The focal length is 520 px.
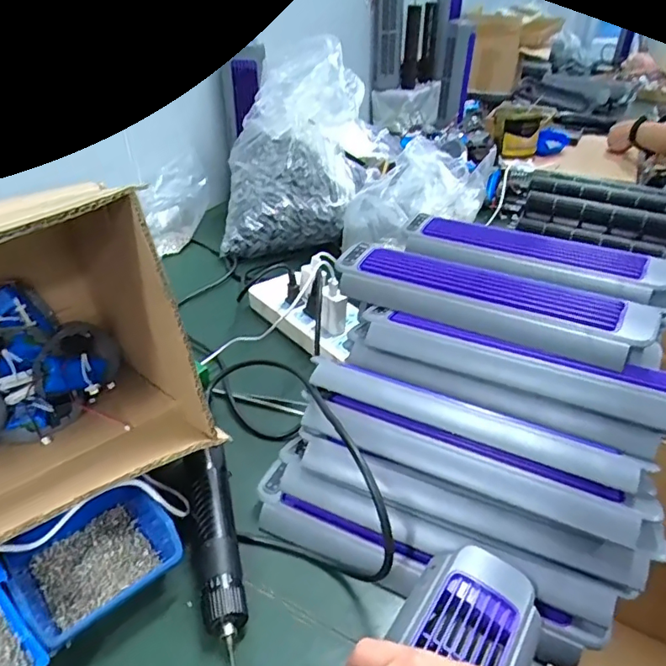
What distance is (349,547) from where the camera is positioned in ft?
1.428

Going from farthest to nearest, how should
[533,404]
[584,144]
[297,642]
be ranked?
[584,144], [533,404], [297,642]

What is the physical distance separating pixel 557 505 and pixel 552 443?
0.046m

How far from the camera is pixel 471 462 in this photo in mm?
420

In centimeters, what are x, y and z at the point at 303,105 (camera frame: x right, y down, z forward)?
(-4.6, -36.3, 83.3)

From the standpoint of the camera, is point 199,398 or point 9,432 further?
point 9,432

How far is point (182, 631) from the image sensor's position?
0.394 meters

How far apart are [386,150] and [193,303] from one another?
632 mm

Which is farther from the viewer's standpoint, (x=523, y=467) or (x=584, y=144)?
(x=584, y=144)

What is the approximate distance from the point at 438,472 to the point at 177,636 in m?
0.236

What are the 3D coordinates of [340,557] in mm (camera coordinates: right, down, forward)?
(7, 188, 436)

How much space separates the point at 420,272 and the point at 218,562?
31.4cm

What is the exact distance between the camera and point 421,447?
0.434 metres

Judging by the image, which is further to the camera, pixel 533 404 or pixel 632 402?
pixel 533 404

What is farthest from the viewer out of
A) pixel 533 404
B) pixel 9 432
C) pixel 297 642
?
pixel 9 432

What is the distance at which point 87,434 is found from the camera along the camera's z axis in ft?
1.628

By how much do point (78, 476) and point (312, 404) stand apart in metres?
0.217

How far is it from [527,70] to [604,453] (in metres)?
1.889

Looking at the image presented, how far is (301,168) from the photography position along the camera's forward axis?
0.865m

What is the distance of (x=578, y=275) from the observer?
53.3 centimetres

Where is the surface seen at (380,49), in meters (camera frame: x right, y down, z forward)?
(0.137, -0.819, 1.504)

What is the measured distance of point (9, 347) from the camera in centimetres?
52.9

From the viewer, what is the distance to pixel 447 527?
420 mm
